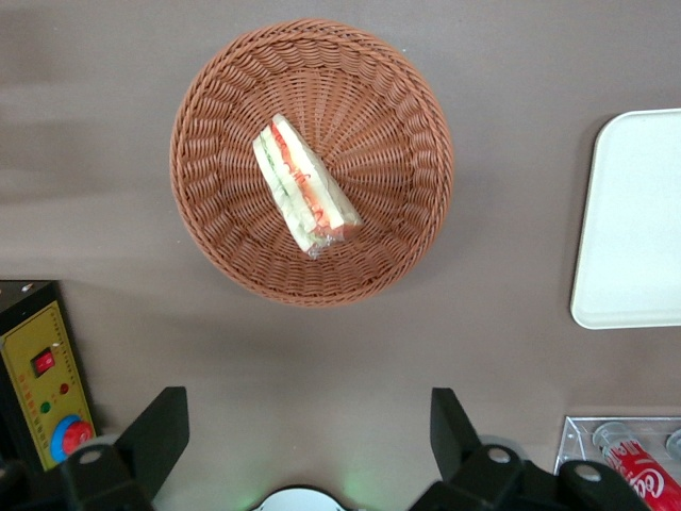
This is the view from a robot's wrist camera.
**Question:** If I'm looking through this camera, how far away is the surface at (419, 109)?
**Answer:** about 40.2 centimeters

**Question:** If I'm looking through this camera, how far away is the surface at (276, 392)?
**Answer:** about 59.3 centimeters

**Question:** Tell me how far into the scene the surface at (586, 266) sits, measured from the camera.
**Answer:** about 50.8 centimeters

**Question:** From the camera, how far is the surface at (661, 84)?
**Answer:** about 43.4 centimeters

